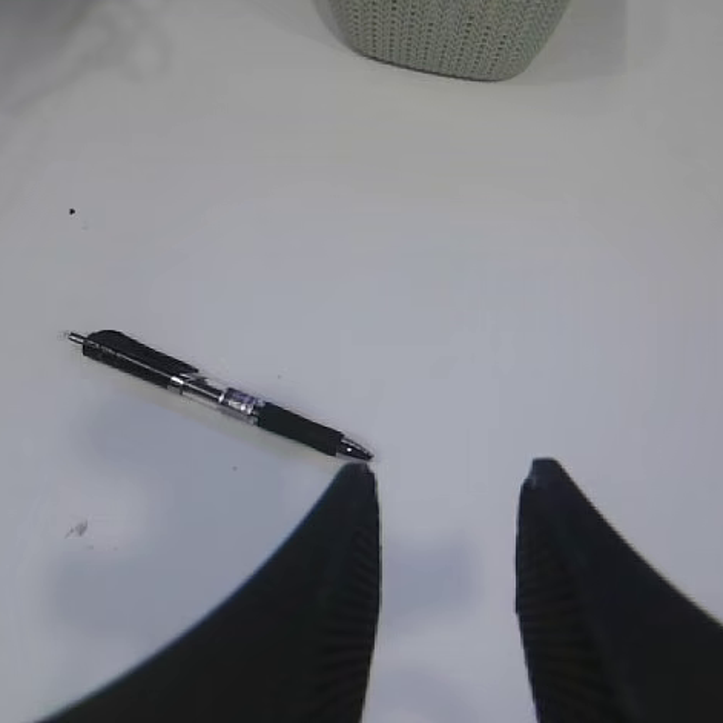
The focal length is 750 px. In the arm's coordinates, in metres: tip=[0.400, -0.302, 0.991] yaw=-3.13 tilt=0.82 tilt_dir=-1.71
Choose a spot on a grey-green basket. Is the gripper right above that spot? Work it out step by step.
Grey-green basket: pixel (442, 25)
Going straight down, the gripper lands at: (356, 574)
Gap right in the image ≈ 0.037 m
Gap up in the image ≈ 0.289 m
Image right, in the arm's axes = (cos(yaw), sin(yaw)) = (cos(-3.13), sin(-3.13)) = (-1.000, -0.012)
Image up, in the arm's axes = (-sin(yaw), cos(yaw)) = (0.012, -1.000)
Move = gap right × image right + gap up × image up = 0.037 × (-1.000, -0.012) + 0.289 × (0.012, -1.000) = (-0.034, -0.289) m
Goal = tip + move = (0.400, -0.302) + (-0.034, -0.289) = (0.366, -0.591) m
Distance to move = √((-0.034)² + (-0.289)²) = 0.291 m
Lined up (within 0.02 m)? 0.291 ≥ 0.02, so no
